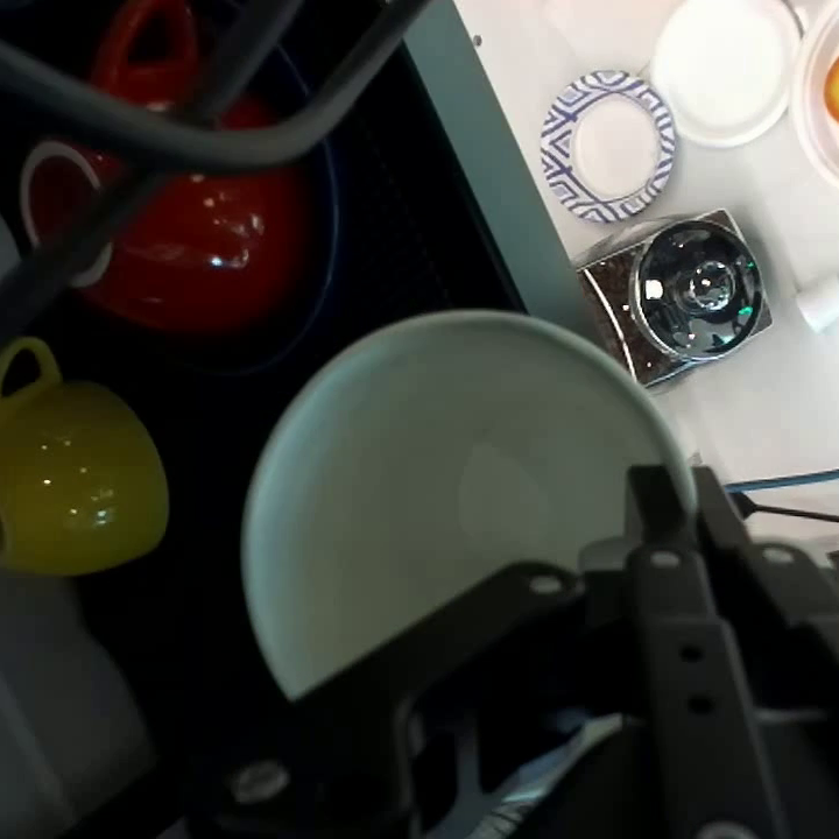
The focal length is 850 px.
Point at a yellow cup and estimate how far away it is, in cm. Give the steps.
Location: (65, 478)
Endpoints: (32, 572), (101, 386)
Size in the image = sqrt((101 - 32)^2 + (572 - 386)^2) = 198 px
Actual size: about 8.9 cm
Distance = focal length * actual size / size in the image = 850 * 8.9 / 198 = 38.2 cm
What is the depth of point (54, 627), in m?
0.459
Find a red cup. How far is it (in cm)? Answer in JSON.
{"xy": [204, 233], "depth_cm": 28.1}
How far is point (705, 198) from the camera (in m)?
0.907
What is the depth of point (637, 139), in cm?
91.0
